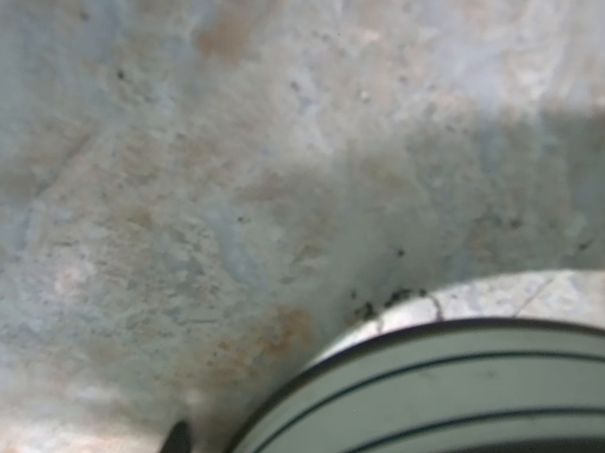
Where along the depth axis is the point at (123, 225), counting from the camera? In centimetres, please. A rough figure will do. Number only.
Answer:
6
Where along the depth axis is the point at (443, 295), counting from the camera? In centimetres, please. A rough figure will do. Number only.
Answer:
9
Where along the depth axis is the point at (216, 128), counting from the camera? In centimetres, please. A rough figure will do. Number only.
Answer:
6
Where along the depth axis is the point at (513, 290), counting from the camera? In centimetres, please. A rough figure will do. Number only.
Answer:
9
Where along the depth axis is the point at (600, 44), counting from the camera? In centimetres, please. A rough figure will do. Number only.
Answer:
7
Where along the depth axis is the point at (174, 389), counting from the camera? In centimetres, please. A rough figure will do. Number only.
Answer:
8
